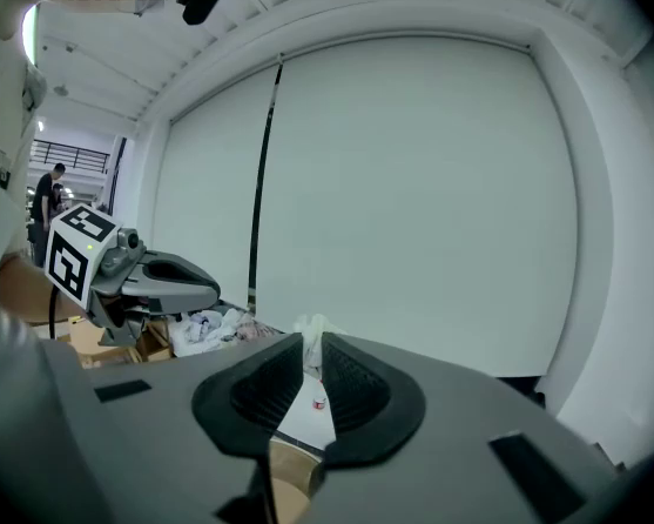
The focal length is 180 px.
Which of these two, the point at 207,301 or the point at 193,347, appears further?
the point at 193,347

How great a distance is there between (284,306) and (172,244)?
1442 millimetres

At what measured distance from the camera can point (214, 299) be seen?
0.172m

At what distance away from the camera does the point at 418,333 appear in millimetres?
753

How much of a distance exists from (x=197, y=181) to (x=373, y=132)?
1408 millimetres

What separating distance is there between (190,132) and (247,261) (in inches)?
61.83

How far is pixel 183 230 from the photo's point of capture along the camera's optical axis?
1305mm

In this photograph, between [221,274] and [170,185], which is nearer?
[221,274]

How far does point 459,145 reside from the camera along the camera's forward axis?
59.8 cm

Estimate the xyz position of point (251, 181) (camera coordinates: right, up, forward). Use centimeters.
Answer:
(-46.9, 50.3, 98.5)

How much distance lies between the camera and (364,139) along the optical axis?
73.9cm

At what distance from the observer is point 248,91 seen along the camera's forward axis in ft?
3.084

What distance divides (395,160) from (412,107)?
30.9cm

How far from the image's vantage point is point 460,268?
667 mm

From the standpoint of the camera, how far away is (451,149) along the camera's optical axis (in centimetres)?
61.5

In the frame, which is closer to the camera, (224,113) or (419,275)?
(419,275)

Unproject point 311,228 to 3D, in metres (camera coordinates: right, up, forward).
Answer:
(-0.077, 0.169, 0.882)

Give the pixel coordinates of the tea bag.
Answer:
(311, 334)
